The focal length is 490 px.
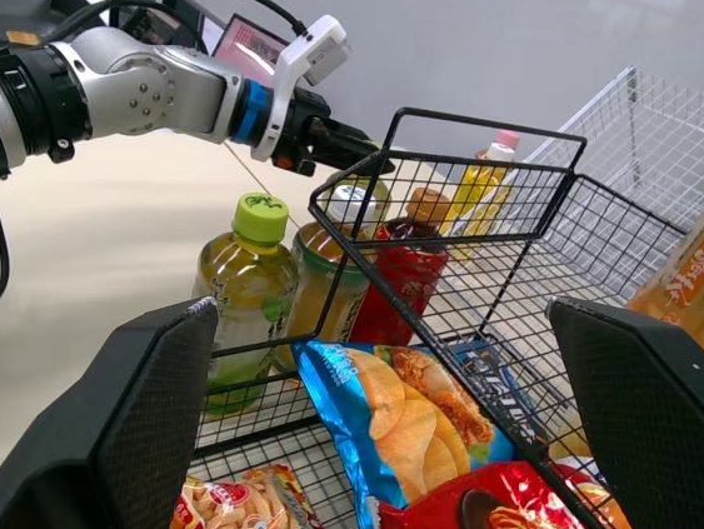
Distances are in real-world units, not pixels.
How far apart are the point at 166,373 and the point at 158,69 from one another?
11.55 inches

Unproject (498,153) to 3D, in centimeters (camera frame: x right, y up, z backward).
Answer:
(16.6, 12.6, -55.2)

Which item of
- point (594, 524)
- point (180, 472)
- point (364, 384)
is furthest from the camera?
point (364, 384)

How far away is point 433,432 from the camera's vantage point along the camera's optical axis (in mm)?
260

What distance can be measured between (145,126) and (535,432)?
32.4cm

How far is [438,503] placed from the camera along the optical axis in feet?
0.74

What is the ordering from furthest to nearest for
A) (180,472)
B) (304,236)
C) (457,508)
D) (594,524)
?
1. (304,236)
2. (457,508)
3. (594,524)
4. (180,472)

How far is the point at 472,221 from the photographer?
1.646 ft

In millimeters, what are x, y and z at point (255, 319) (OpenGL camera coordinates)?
(-56, -32, -285)

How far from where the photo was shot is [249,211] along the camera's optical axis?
0.862ft

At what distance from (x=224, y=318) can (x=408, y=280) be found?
0.465 feet

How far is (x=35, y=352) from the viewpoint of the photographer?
1.069ft

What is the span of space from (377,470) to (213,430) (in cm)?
11.8

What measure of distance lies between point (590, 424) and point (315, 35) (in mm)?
329

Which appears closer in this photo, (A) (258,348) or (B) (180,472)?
(B) (180,472)

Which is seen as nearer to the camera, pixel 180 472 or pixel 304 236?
pixel 180 472

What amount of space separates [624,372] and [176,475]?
7.3 centimetres

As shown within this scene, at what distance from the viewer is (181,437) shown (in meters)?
0.08

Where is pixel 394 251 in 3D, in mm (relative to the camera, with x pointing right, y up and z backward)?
(31, 9, -351)

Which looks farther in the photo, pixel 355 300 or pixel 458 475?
pixel 355 300

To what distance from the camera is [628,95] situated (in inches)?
20.31

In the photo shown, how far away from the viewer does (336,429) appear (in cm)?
27.3

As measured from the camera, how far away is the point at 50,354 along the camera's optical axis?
32.8cm
